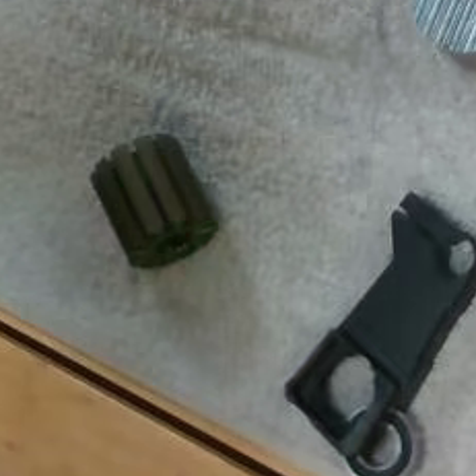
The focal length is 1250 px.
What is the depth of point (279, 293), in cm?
50.1
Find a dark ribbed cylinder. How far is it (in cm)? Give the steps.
Position in the image: (157, 202)
Edges: (126, 143), (183, 258)
Span in pixels = √((183 - 126)² + (258 - 143)²) = 128 px
Real span ≈ 5.2 cm
Distance = focal length · real span / span in pixels = 1250 · 5.2 / 128 = 50.8 cm
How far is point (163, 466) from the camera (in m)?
0.519
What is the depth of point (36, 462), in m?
0.554
